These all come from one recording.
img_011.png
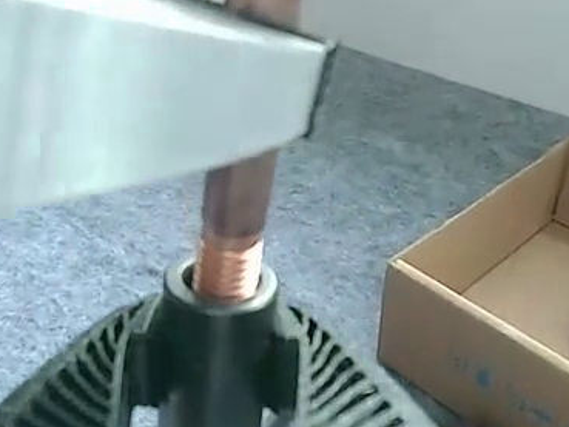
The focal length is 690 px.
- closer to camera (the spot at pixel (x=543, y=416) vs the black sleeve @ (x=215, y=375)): the black sleeve @ (x=215, y=375)
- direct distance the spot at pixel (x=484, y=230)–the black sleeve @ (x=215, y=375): 0.230 m
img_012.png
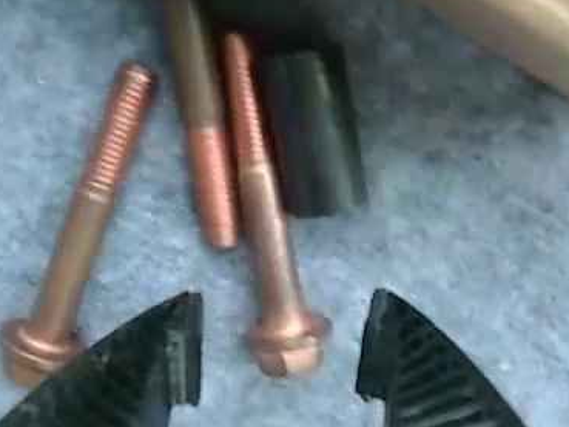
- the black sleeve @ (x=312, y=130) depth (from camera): 0.142 m
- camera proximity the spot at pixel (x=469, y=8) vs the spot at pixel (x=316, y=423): the spot at pixel (x=469, y=8)
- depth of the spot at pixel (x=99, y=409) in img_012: 0.095 m
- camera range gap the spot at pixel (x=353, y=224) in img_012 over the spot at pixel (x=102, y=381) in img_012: 0.060 m
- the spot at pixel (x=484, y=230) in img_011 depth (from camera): 0.316 m
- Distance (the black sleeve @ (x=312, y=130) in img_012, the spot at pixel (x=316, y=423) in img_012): 0.075 m
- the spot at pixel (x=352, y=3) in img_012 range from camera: 0.149 m
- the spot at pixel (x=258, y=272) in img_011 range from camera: 0.109 m
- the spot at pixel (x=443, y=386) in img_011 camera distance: 0.266 m
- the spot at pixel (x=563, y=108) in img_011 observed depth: 0.476 m
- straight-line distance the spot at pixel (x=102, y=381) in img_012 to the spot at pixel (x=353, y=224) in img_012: 0.077 m
